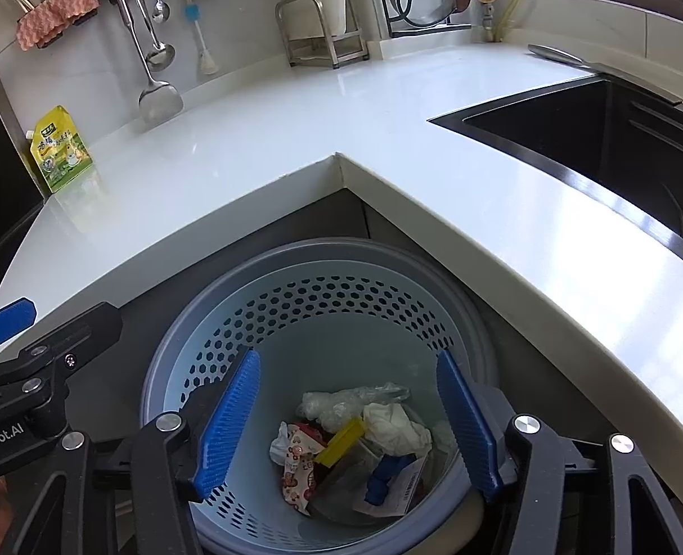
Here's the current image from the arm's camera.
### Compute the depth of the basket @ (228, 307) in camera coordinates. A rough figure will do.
32 centimetres or so.

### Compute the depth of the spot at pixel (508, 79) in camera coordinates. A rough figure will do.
37 centimetres or so.

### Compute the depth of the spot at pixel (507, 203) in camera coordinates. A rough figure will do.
19 centimetres or so.

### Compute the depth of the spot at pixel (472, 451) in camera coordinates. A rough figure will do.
8 centimetres or so.

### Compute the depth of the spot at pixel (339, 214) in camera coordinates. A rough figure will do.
33 centimetres or so.

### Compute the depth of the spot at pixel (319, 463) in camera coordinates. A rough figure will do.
34 centimetres or so.

